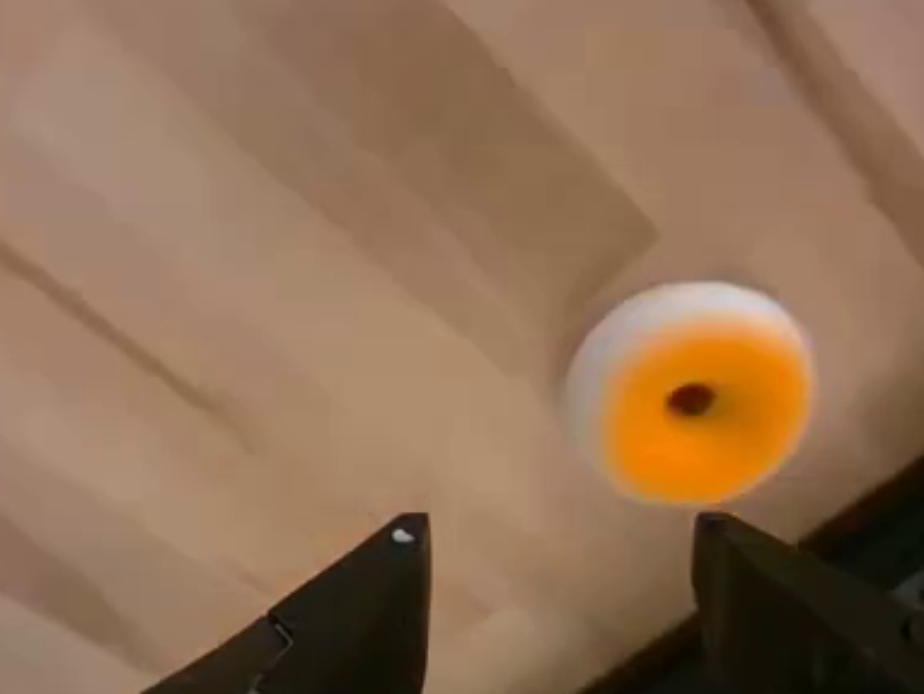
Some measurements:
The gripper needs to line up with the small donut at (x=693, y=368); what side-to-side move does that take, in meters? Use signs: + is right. +0.026
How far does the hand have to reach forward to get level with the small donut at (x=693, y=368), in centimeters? 5.1
